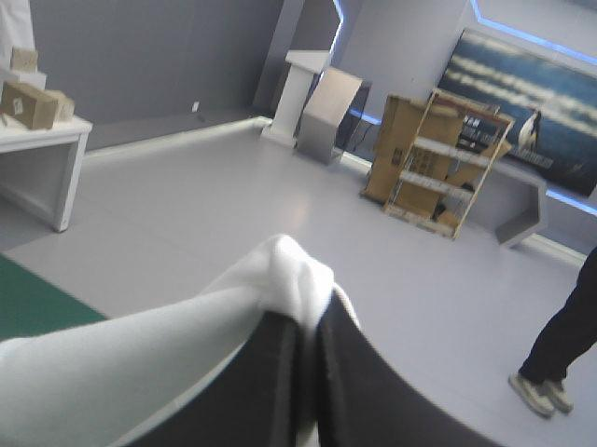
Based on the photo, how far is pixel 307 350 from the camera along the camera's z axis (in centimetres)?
10.2

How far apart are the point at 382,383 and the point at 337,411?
12 millimetres

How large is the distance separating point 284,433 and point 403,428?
0.02 meters

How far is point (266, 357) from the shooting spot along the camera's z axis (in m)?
0.09

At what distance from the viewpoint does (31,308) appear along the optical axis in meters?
0.85

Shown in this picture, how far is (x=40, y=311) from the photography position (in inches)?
33.53

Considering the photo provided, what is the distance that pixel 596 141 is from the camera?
4.62 m

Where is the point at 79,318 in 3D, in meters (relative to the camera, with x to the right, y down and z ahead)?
(-0.407, 0.218, 0.870)

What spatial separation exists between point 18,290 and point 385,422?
3.250 ft

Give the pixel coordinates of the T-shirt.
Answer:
[279, 270]

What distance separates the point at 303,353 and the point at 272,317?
11mm

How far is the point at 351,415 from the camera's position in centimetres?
6.6

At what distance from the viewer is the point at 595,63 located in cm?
445.0

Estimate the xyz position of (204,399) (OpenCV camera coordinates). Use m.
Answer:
(-0.014, 0.031, 0.072)

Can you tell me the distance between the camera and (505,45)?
4.78m
